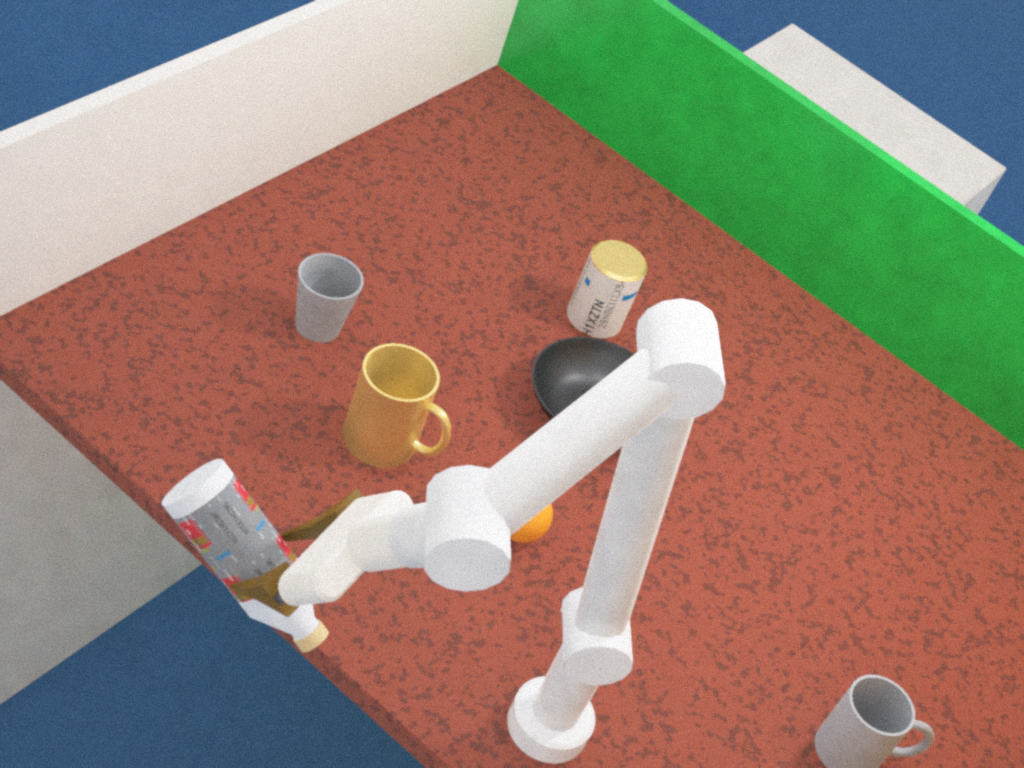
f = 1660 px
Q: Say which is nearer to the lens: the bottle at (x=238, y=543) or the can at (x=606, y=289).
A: The bottle.
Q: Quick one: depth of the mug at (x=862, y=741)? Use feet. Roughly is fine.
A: Approximately 6 feet.
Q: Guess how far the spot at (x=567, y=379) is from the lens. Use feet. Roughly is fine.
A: Approximately 7 feet.
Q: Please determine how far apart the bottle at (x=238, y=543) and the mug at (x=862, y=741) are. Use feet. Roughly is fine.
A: Approximately 2 feet.
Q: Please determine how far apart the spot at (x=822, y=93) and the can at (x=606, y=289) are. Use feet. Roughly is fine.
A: Approximately 5 feet.
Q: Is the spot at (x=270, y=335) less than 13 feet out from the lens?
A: Yes.
